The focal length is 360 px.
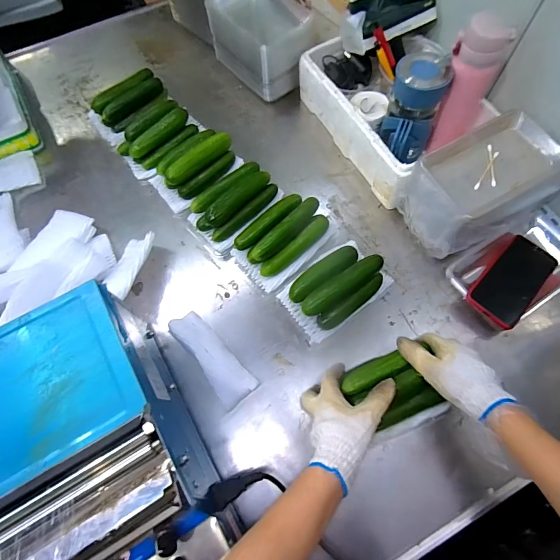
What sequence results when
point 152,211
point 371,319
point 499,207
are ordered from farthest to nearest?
1. point 152,211
2. point 371,319
3. point 499,207

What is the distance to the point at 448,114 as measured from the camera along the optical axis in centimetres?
57.3

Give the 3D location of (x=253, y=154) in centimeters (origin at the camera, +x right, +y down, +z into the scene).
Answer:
(-5.3, -25.2, 71.5)

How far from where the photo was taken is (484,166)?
52.1 centimetres

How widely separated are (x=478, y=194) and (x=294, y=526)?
18.63 inches

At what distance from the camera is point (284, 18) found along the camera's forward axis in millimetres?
736

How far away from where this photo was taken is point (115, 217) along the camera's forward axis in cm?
65.7

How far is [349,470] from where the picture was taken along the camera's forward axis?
373mm

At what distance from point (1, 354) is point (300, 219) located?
1.383 ft

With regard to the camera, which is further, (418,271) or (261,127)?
(261,127)

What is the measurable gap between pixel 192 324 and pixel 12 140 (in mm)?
511

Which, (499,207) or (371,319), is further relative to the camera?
(371,319)

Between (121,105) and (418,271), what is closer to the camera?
(418,271)

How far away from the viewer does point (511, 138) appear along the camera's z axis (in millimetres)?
529

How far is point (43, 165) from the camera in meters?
0.699

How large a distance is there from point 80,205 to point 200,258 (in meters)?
0.263

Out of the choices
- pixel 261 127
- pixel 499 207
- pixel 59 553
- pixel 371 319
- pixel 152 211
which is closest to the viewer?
pixel 59 553

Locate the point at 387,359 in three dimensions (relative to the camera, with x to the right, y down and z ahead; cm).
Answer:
(14.4, 10.6, 47.8)

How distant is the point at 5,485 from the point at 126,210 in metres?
0.452

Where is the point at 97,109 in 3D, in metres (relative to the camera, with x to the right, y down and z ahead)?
(-0.345, -0.324, 0.675)

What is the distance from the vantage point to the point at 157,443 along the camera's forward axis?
1.203 feet

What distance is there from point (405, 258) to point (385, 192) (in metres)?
0.118

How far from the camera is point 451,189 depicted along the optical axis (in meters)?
0.513
